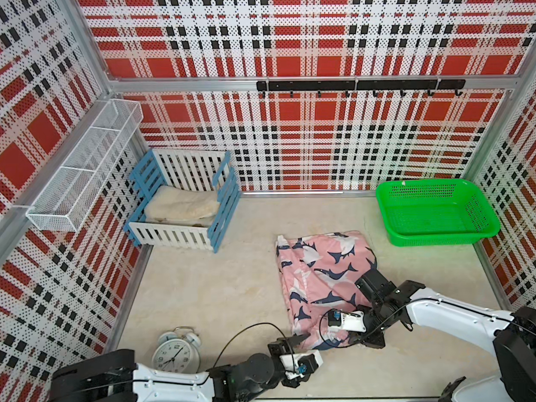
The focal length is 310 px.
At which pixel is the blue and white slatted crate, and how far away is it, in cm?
(183, 196), 117.5 cm
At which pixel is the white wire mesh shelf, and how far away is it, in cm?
(65, 198), 70.5 cm
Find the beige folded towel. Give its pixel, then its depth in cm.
(167, 203), 114.0 cm
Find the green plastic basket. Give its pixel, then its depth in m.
(432, 212), 1.195 m
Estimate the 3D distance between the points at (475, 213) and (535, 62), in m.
0.476
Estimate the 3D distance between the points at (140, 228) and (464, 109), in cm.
112.0
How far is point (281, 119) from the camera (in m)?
1.043
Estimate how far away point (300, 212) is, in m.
1.185
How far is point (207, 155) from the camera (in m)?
1.098
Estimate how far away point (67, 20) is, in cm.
77.1
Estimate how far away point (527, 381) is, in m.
0.430
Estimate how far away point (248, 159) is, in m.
1.187
